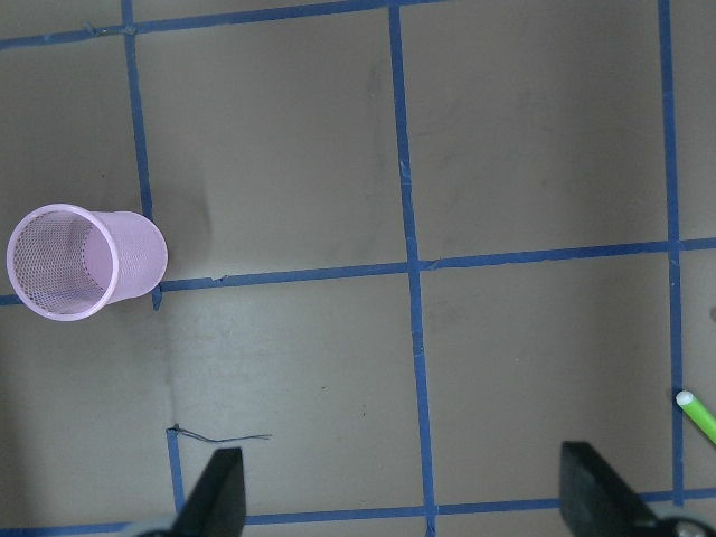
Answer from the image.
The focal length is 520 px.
Work out how far the spot at (321, 403) is from the camera's viewpoint. Use centimeters. Answer: 50.4 cm
Camera-to-spot at (318, 327) range? Use centimeters. Answer: 49.7 cm
Can you tell how far the spot at (678, 120) is from the camera? Use centimeters. Answer: 46.7 cm
What distance is the spot at (596, 378) from the camera at? Use centimeters. Answer: 49.1 cm
The spot at (434, 324) is how far from the camera? Use centimeters. Answer: 49.2 cm
